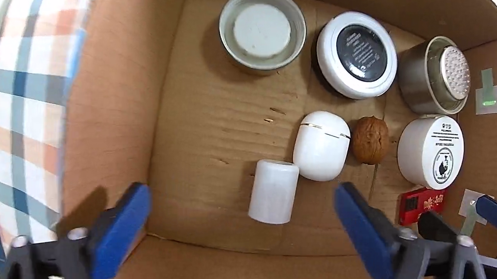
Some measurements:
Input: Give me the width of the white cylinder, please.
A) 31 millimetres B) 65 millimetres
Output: A) 31 millimetres
